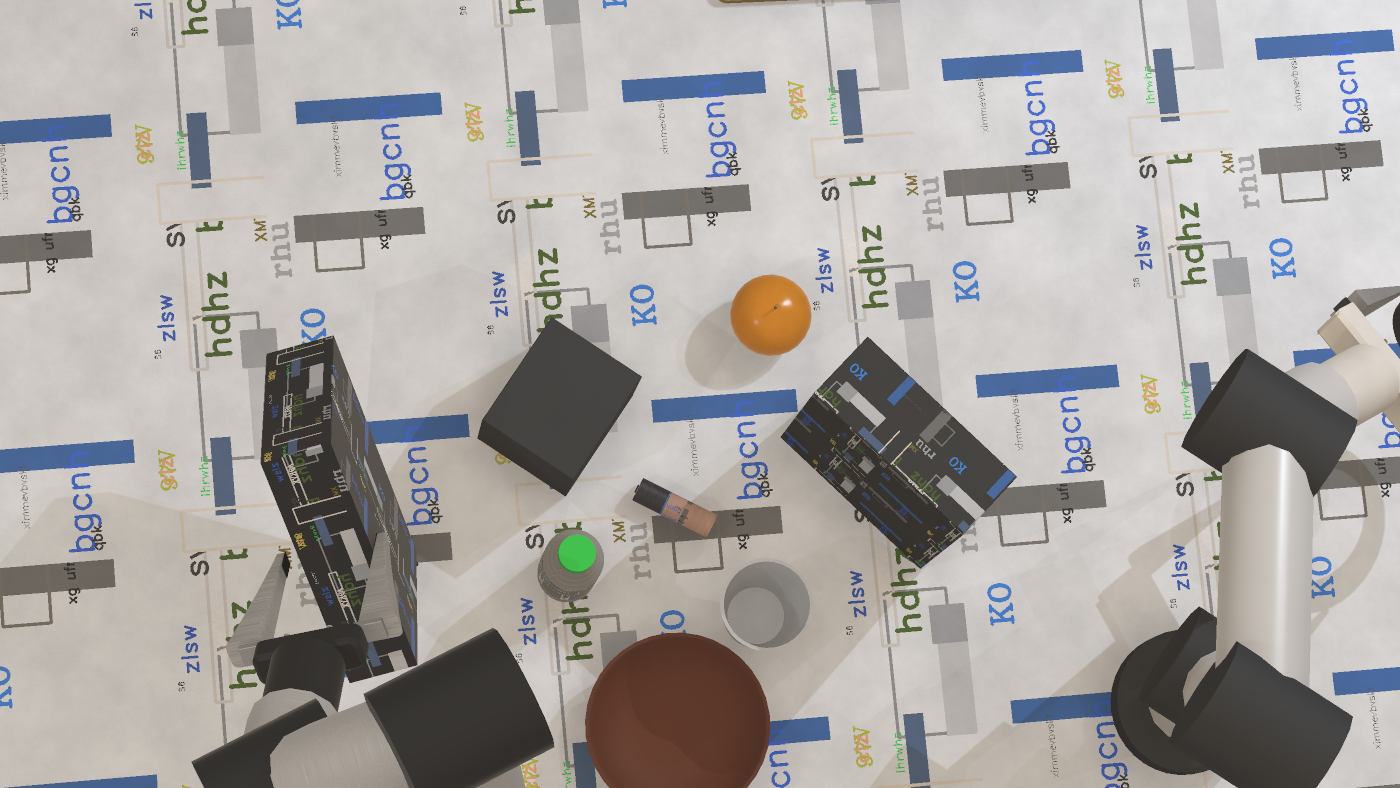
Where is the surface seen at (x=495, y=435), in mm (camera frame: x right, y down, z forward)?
(-169, 34, 3084)

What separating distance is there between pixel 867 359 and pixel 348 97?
1.750ft

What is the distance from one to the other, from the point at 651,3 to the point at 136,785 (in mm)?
797

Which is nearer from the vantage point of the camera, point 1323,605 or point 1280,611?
point 1280,611

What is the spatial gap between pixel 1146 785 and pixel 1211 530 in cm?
22.6

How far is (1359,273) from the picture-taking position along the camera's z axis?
3.252 meters

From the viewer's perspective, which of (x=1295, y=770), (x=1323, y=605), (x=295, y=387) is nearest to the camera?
(x=1295, y=770)

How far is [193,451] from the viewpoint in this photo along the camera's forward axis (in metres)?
3.123

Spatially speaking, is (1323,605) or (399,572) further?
(1323,605)

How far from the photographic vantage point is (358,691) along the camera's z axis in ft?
10.178

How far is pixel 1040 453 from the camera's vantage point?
3196 mm

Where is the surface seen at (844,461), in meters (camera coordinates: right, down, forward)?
(0.118, 0.055, 3.066)

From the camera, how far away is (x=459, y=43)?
3.206 meters

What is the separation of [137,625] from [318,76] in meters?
0.492

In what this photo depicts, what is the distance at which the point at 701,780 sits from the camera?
3110 millimetres

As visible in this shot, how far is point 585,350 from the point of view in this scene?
3.074m

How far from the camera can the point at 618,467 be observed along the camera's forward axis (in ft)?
10.357

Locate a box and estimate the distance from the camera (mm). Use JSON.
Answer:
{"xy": [558, 406], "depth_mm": 3064}
